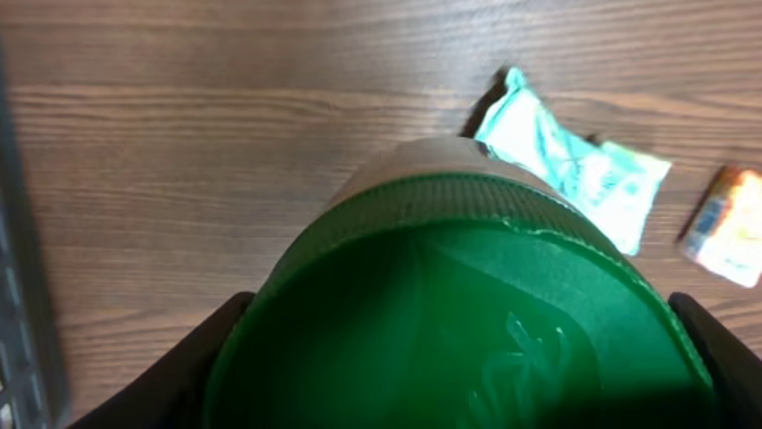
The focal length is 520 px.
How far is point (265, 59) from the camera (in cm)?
34.5
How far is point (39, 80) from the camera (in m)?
0.336
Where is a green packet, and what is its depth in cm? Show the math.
Location: (606, 176)
Edge pixels: (488, 110), (649, 209)
Apparent span = √((649 - 488)² + (209 - 110)²) = 189 px
Physical span ≈ 13.3 cm
Depth = focal length × physical span / apparent span = 520 × 13.3 / 189 = 36.6 cm
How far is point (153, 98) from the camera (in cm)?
34.4
